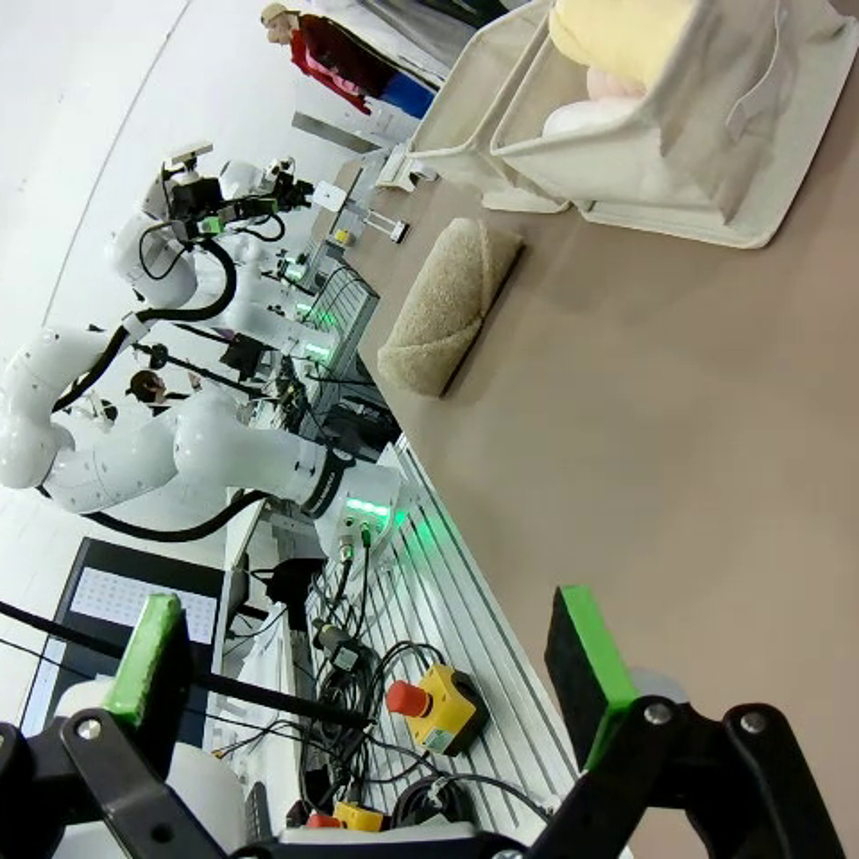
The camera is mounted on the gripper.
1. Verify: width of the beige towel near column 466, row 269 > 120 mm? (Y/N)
N
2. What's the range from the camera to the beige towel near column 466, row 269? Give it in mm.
696
